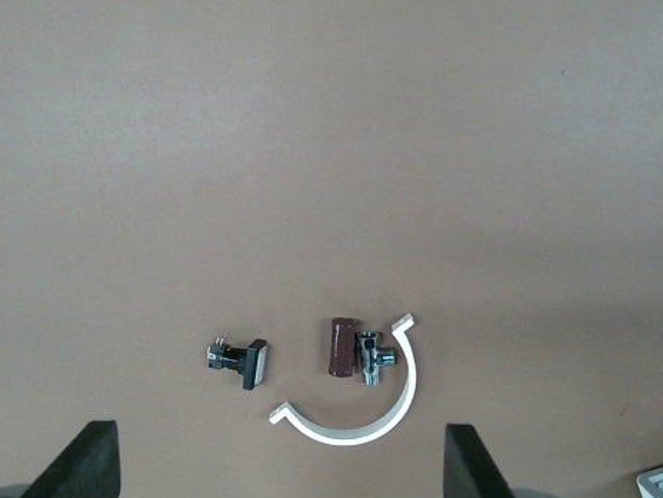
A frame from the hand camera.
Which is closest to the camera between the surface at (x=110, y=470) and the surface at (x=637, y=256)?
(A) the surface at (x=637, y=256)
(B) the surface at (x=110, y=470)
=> B
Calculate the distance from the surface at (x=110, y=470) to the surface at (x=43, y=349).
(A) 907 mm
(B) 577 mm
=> B
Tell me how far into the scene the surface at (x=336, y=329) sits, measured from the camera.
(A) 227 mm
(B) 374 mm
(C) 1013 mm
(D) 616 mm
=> D
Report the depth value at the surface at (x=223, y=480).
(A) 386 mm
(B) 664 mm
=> B
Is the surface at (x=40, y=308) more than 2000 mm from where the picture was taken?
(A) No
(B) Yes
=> A
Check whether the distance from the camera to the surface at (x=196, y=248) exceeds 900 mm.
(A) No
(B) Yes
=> A
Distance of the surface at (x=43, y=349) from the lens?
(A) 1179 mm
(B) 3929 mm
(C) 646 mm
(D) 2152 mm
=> C
